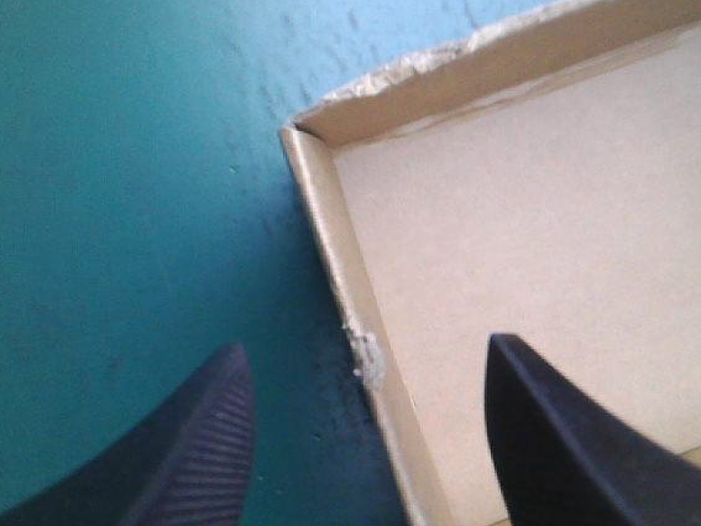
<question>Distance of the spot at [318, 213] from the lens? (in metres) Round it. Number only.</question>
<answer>0.16</answer>
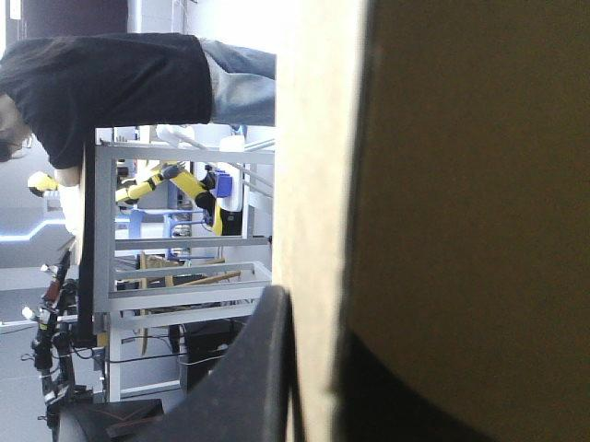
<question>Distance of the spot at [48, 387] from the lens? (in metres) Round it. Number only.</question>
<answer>1.44</answer>
